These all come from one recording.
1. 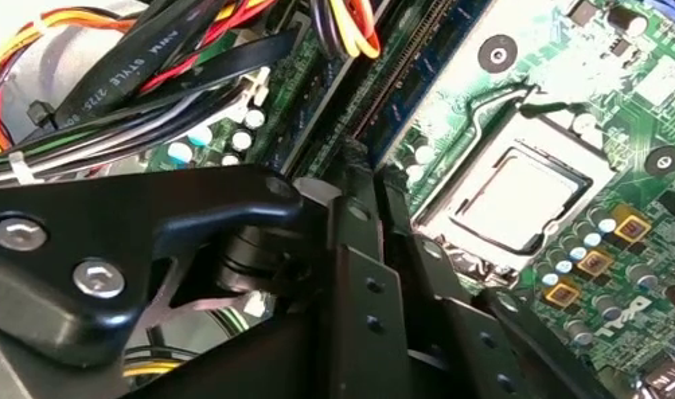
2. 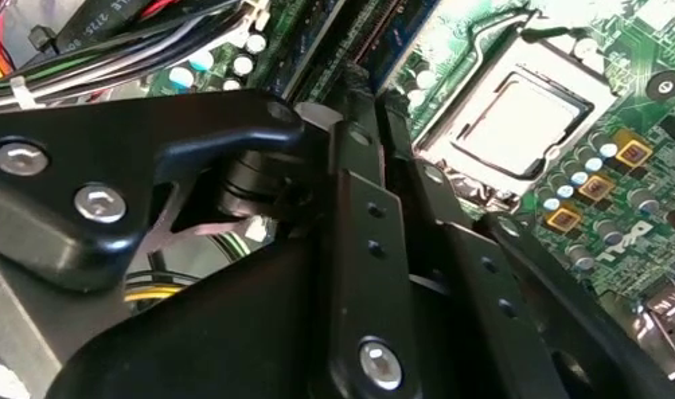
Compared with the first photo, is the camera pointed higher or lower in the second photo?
lower
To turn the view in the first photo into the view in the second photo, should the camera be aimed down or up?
down
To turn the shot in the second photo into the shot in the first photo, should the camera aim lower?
no
